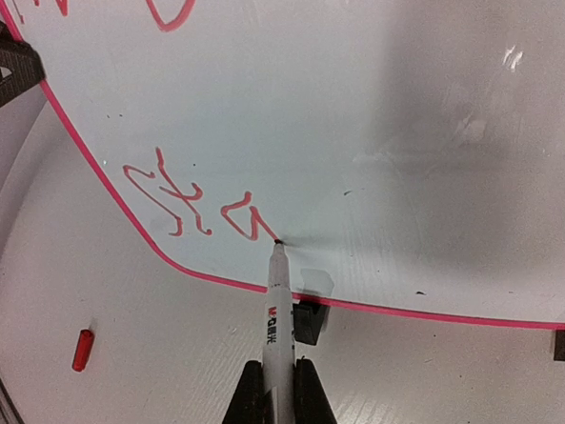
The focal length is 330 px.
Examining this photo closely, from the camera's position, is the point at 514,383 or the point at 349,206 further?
the point at 514,383

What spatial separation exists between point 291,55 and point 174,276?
20.6cm

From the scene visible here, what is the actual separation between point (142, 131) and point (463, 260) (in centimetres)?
13.6

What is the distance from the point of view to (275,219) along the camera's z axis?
134mm

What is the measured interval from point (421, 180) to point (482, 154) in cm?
2.1

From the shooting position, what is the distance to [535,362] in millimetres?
140

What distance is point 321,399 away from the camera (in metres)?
0.071

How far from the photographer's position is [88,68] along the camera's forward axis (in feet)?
0.334

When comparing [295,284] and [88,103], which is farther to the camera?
[295,284]

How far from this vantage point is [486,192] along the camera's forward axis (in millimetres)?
88

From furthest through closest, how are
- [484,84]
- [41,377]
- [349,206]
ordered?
1. [41,377]
2. [349,206]
3. [484,84]

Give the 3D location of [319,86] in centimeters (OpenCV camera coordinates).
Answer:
(1.0, -3.3, 8.3)

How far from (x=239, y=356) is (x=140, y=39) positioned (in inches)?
7.63

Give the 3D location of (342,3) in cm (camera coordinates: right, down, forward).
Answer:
(1.4, -4.7, 6.4)

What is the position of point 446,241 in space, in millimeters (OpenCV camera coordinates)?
(60, 11, 110)

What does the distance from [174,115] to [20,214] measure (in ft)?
1.410

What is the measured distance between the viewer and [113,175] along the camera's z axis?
5.99 inches

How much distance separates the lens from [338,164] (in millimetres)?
102

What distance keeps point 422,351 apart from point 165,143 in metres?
0.174

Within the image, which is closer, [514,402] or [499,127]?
[499,127]

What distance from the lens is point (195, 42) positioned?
83 millimetres

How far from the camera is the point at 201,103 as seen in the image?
10.1cm

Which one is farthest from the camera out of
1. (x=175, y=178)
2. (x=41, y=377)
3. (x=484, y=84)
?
(x=41, y=377)
